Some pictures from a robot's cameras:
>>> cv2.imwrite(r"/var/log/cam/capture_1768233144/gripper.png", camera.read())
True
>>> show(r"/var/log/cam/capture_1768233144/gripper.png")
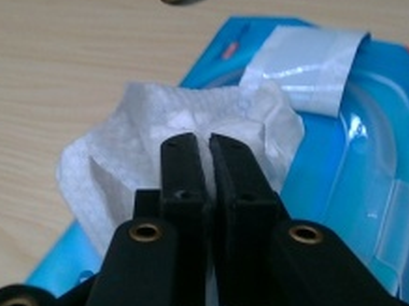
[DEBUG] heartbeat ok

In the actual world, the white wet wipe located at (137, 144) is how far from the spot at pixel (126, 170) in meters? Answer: 0.012m
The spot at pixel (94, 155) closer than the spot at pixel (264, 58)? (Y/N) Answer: Y
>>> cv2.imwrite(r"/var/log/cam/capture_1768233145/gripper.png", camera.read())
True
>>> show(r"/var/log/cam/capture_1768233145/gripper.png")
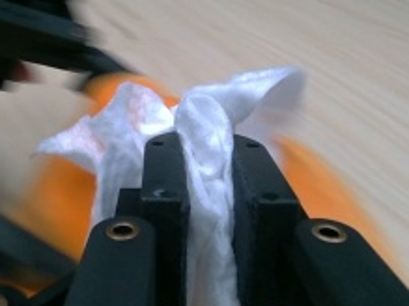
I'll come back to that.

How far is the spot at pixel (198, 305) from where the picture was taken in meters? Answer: 0.083m
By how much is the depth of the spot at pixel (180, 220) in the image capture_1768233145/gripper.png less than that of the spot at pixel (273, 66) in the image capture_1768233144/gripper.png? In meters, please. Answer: 0.092m
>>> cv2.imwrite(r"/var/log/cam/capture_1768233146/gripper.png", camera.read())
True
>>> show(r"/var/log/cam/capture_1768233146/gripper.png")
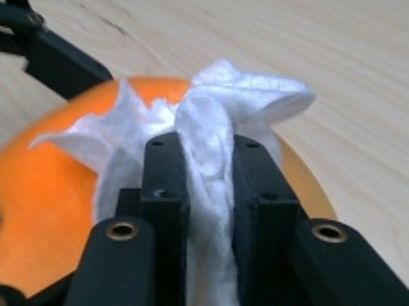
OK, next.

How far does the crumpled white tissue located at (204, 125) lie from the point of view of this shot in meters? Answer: 0.094m
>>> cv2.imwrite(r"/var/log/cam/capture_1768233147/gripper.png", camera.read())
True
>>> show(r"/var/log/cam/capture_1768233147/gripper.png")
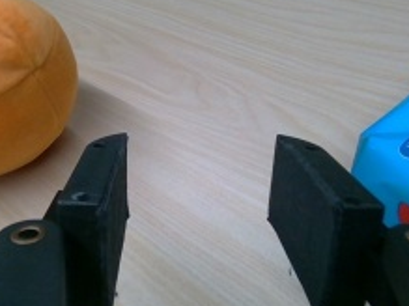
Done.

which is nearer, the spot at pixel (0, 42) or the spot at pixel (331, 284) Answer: the spot at pixel (331, 284)
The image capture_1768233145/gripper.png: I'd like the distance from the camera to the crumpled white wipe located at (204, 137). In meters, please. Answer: 0.097m
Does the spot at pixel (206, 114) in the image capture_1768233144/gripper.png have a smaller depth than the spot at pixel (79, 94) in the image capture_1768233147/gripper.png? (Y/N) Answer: Y
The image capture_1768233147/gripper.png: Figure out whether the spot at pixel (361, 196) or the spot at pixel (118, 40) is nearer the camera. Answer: the spot at pixel (361, 196)
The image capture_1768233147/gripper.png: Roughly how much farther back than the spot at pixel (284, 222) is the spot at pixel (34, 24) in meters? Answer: 0.089m
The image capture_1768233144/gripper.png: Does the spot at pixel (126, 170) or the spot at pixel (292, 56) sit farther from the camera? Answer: the spot at pixel (292, 56)
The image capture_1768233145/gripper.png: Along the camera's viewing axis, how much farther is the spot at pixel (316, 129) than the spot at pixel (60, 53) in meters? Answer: 0.147m
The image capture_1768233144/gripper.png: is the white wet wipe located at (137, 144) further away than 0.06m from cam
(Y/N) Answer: Y
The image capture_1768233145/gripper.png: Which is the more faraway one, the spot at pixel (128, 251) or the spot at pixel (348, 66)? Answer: the spot at pixel (348, 66)
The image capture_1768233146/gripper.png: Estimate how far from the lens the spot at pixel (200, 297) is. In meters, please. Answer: 0.083m
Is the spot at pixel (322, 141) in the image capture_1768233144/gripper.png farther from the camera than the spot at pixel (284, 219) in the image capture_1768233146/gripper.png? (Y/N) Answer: Y
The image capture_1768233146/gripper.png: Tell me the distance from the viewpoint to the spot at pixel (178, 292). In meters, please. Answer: 0.075m
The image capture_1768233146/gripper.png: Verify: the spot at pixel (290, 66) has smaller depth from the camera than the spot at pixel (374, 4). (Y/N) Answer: Y
